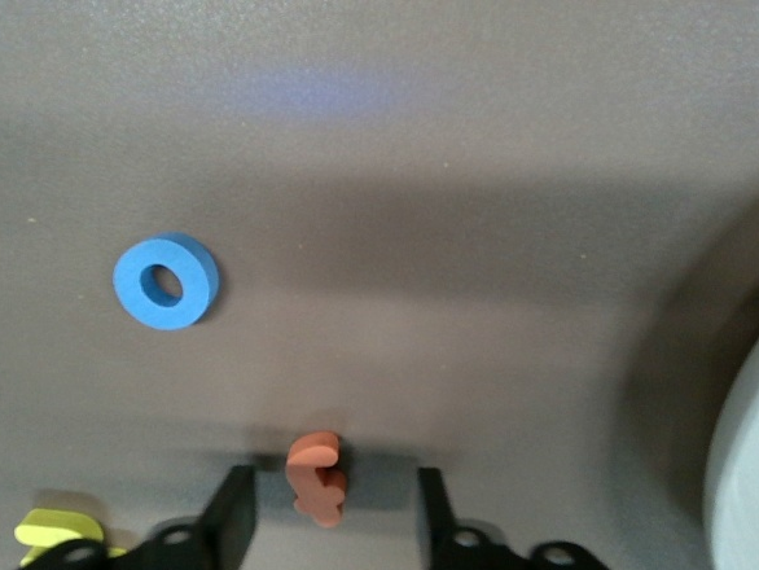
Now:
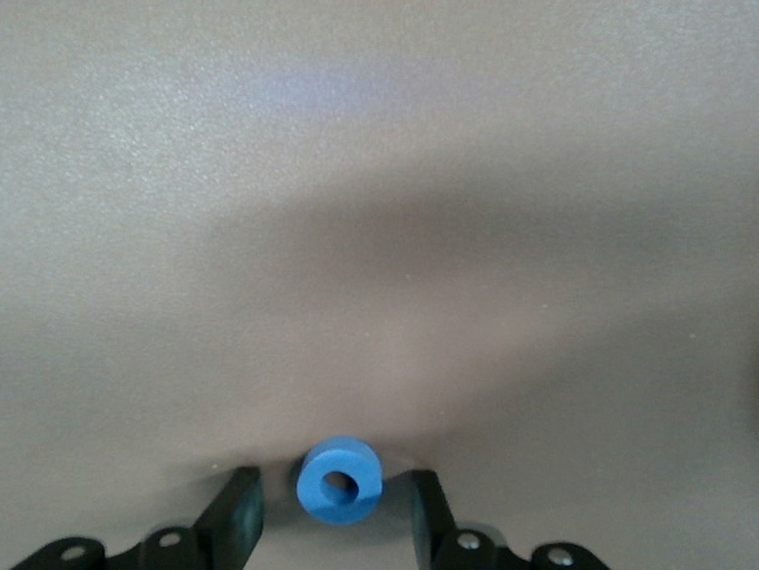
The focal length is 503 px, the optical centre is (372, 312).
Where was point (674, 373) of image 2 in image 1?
[550, 289]
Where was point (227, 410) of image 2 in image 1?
[61, 157]
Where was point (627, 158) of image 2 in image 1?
[589, 24]
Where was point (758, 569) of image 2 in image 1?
[555, 509]
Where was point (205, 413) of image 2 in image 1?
[34, 152]
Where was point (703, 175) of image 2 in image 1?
[659, 78]
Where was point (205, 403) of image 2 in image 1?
[36, 140]
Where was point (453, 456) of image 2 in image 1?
[298, 298]
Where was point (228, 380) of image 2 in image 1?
[70, 121]
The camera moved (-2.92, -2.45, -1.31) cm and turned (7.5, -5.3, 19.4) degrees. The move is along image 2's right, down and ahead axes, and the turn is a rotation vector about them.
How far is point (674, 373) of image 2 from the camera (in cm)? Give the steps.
In image 1: (550, 289)
Lens distortion: small
Corrected for the turn = (550, 289) rotated by (-7.5, 5.3, -19.4) degrees = (595, 286)
Parallax in y = 286 - 373 = -87 px
Pixels from centre = 286 - 312 = -26 px
Depth = (focal length × move down - pixels from centre × move ahead) / parallax = (503 × (-2.45) - (-26) × (-1.31)) / (-87) = (-1232.35 - 34.06) / (-87) = -1266.41 / (-87) = 14.6 cm
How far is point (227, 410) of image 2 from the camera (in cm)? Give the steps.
In image 1: (61, 157)
Lens distortion: small
Corrected for the turn = (61, 157) rotated by (-7.5, 5.3, -19.4) degrees = (106, 327)
Parallax in x = 106 - 227 = -121 px
Pixels from centre = 106 - 372 = -266 px
Depth = (focal length × move right - pixels from centre × move ahead) / parallax = (503 × (-2.92) - (-266) × (-1.31)) / (-121) = (-1468.76 - 348.46) / (-121) = -1817.22 / (-121) = 15.0 cm
